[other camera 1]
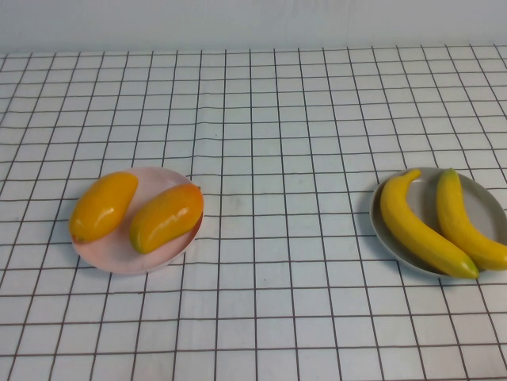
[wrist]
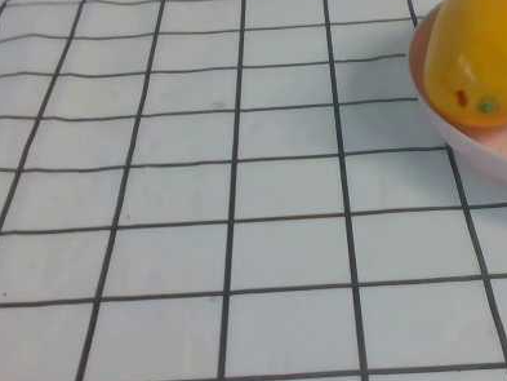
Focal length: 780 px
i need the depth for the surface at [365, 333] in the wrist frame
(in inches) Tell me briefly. Depth: 10.7 inches.
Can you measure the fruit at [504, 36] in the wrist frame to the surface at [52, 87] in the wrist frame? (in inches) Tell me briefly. Around 9.2 inches, point to point.
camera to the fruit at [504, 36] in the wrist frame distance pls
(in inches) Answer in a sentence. The depth is 11.9 inches.
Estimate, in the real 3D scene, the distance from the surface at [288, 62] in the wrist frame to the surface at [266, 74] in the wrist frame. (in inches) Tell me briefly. ~0.6 inches
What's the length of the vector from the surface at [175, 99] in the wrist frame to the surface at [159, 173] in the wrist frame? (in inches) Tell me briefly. 2.3 inches
